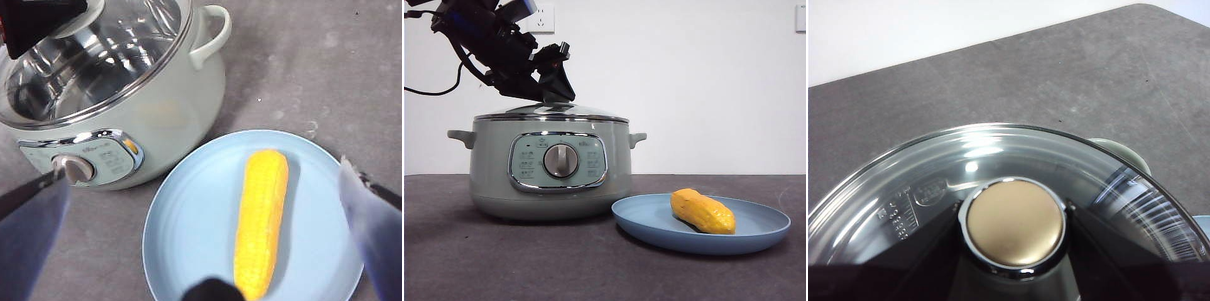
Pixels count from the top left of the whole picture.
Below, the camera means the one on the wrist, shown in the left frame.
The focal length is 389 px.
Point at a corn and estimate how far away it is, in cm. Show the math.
Position in the image: (263, 220)
Edges: (239, 222), (280, 228)
Size in the image = sqrt((280 - 239)^2 + (228 - 222)^2) = 41 px
Real size: about 3.5 cm
Distance from the camera = focal length * real size / size in the image = 389 * 3.5 / 41 = 33.2 cm
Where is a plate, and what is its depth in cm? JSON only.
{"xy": [184, 243], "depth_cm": 37.5}
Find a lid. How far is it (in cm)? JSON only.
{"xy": [114, 52], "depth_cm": 51.0}
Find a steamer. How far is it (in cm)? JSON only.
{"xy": [175, 105], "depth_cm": 37.5}
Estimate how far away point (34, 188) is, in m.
0.108
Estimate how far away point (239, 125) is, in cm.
45.3
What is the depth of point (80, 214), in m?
0.441
